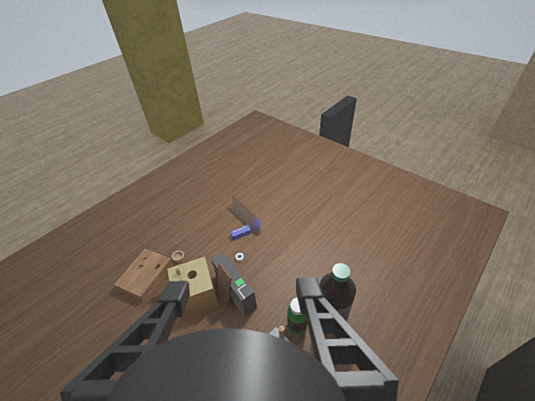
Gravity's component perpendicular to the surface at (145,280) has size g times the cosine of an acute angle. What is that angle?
Roughly 1 degree
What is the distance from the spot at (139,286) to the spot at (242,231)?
Roughly 288 mm
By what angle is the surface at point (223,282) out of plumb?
Roughly 13 degrees
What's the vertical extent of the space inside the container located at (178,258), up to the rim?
Roughly 10 mm
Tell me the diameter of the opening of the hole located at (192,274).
Roughly 22 mm
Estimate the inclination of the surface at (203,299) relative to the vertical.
Roughly 0 degrees
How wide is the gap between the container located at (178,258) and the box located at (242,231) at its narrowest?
Roughly 135 mm
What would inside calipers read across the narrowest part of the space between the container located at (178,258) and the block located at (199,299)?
Roughly 65 mm
